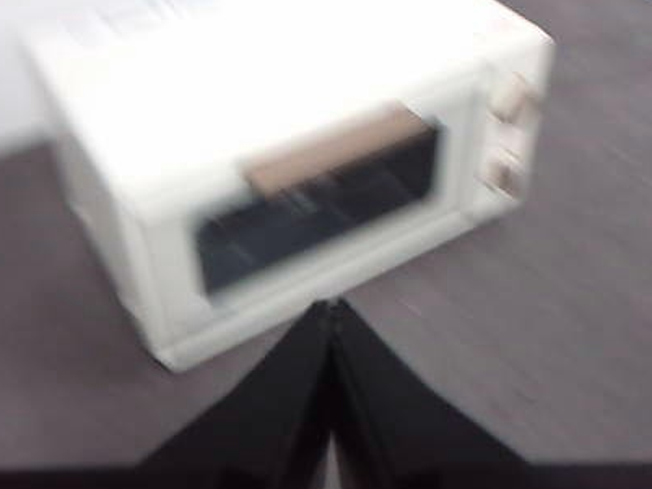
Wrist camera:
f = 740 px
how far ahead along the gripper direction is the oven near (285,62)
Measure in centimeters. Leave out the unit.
44.5
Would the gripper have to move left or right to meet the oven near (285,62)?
left
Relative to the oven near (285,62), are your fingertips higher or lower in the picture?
lower
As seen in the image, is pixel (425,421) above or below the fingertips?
below
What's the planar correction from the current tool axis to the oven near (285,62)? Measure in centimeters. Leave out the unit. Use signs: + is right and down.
-3.4, 4.3
